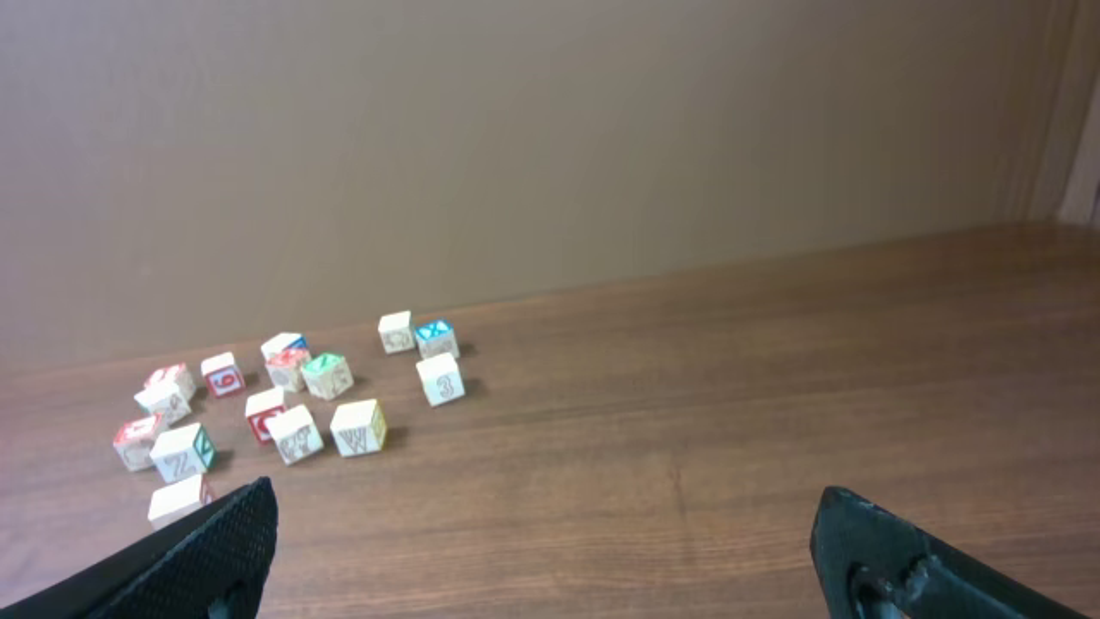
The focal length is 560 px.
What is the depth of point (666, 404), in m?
0.416
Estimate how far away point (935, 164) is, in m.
0.577
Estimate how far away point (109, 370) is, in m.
0.647
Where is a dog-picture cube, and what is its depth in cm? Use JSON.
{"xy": [293, 427], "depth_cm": 41.9}
